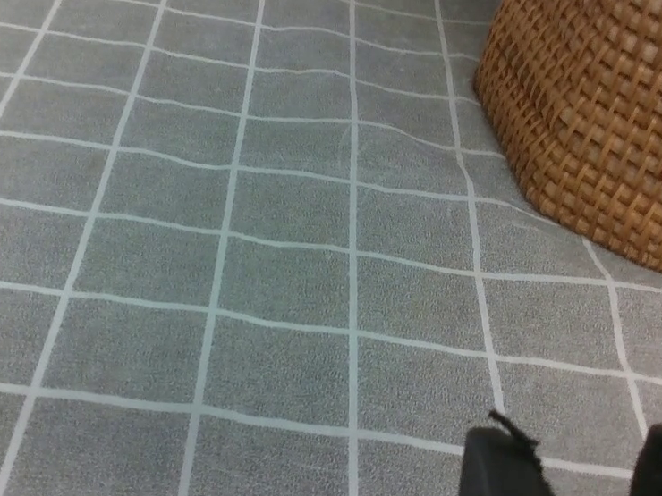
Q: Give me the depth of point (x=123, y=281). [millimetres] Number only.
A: 248
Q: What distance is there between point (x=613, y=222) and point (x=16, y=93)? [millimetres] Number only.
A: 231
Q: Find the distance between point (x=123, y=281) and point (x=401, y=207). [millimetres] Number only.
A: 111
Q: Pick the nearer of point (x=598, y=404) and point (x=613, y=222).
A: point (x=598, y=404)
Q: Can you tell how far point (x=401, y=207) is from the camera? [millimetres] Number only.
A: 307
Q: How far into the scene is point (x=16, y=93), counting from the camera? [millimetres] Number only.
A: 307
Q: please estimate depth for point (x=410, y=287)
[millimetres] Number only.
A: 276
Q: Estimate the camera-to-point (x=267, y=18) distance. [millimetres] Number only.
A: 394
